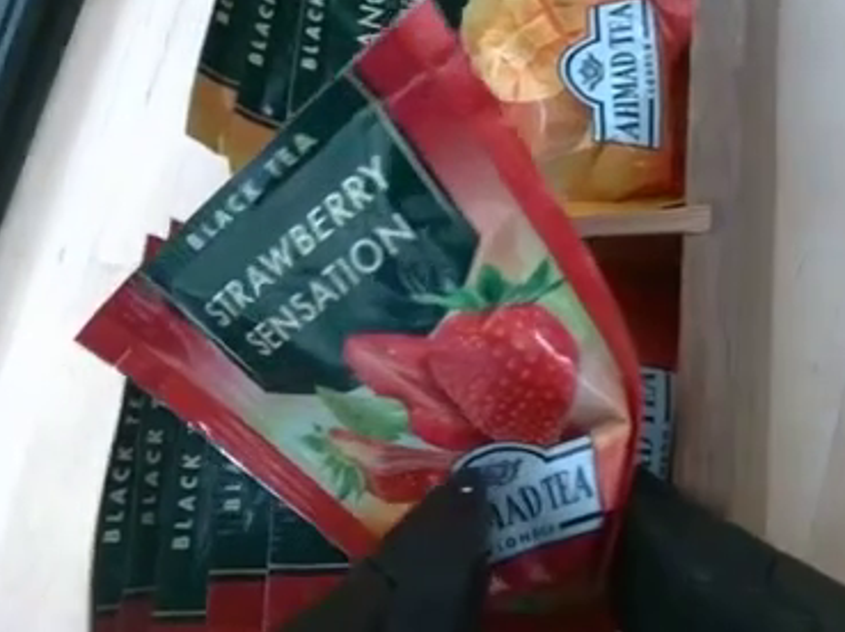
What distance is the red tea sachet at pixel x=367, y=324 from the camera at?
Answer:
0.094 metres.
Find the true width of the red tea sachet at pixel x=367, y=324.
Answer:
0.064 metres.
